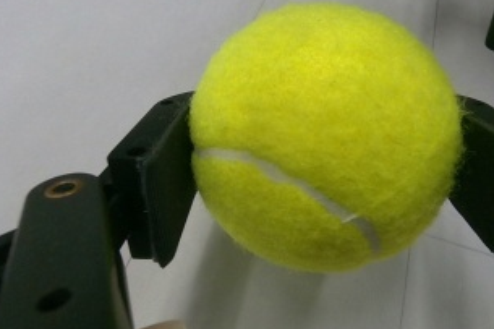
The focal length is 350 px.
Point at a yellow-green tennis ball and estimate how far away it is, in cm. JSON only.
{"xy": [326, 133], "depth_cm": 5.5}
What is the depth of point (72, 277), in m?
0.041
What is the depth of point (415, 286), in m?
0.124
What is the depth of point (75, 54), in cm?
15.4
